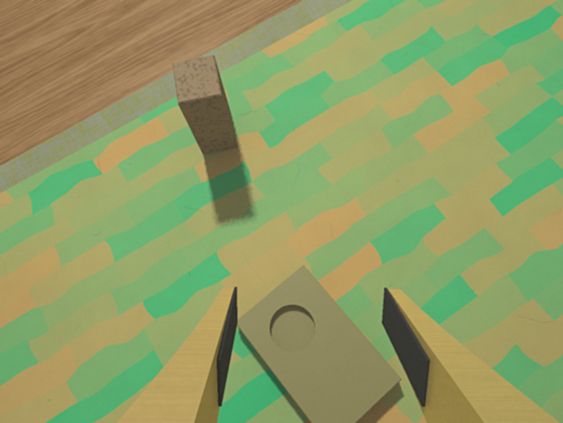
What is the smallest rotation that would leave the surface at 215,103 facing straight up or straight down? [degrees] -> 90
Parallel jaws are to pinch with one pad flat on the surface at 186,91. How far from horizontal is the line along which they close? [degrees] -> 90
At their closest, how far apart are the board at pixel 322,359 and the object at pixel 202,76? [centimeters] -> 10
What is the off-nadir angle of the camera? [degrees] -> 19
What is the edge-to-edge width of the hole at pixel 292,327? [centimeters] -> 3
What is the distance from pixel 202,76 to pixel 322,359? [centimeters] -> 18
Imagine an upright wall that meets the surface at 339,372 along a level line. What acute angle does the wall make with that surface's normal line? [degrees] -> 0
